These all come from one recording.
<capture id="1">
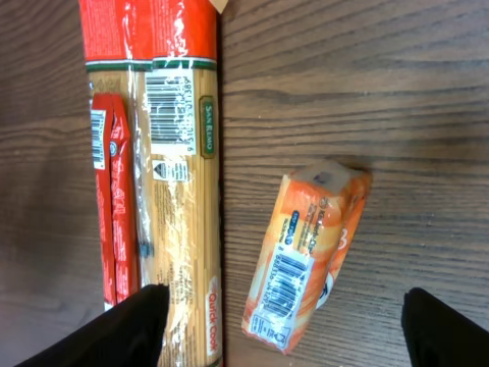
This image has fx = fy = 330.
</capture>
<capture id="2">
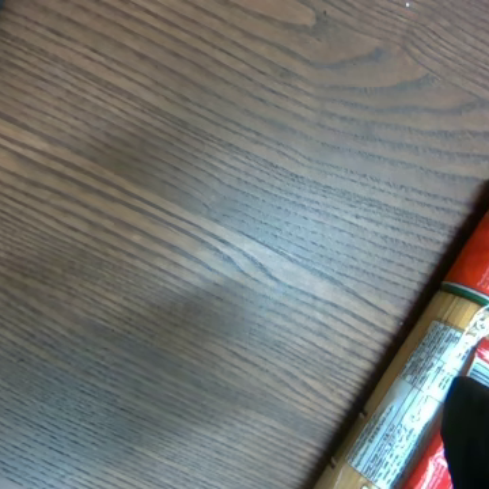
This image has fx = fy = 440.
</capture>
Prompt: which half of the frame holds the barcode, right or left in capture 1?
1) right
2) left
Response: 2

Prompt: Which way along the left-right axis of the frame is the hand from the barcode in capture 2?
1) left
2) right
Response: 1

